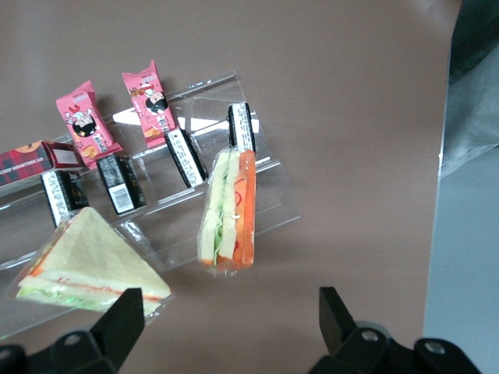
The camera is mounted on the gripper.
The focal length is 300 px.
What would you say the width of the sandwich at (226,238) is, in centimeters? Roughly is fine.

Somewhere near 5 centimeters.

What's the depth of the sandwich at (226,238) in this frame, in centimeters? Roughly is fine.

Roughly 28 centimeters.

